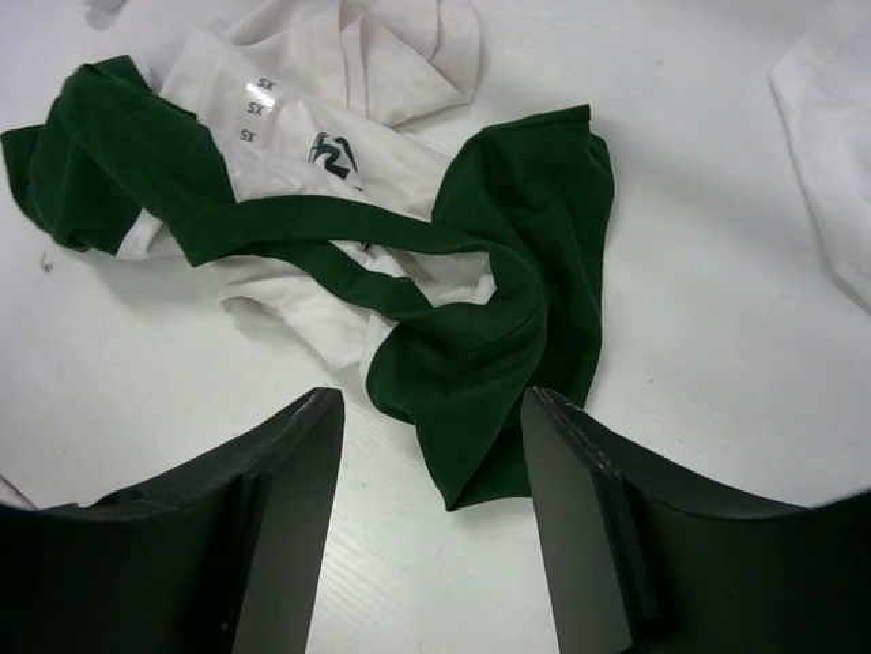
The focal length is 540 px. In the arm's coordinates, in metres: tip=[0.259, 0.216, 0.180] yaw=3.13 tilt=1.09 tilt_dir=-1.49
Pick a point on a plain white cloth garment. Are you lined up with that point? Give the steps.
Plain white cloth garment: pixel (821, 82)
Where the gripper would land, going straight down: (479, 422)
Error right in the picture: about 0.212 m
Error up in the picture: about 0.208 m
Picture right, in the arm's axes = (cos(yaw), sin(yaw)) = (cos(3.13), sin(3.13)) = (-1.000, 0.012)
Picture up, in the arm's axes = (-sin(yaw), cos(yaw)) = (-0.012, -1.000)
Move = error right * picture right + error up * picture up = 0.212 * (-1.000, 0.012) + 0.208 * (-0.012, -1.000) = (-0.214, -0.205) m
Target = tip + move = (0.259, 0.216) + (-0.214, -0.205) = (0.045, 0.011) m
Distance to move = sqrt((-0.214)^2 + (-0.205)^2) = 0.296 m
Lined up (within 0.02 m)? 0.296 >= 0.02, so no
